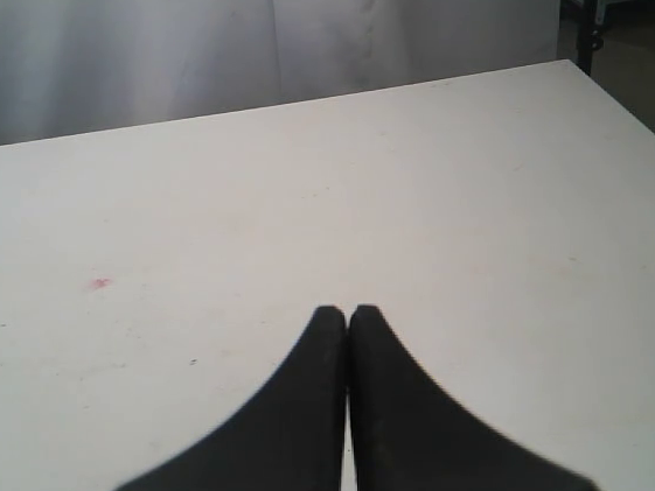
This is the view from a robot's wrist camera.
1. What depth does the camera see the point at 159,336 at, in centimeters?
38.8
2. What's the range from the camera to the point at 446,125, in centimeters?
56.1
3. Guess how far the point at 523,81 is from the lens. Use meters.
0.616
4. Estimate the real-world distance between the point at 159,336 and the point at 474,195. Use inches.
10.3
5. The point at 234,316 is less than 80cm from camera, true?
Yes
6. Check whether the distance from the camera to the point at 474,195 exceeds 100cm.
No
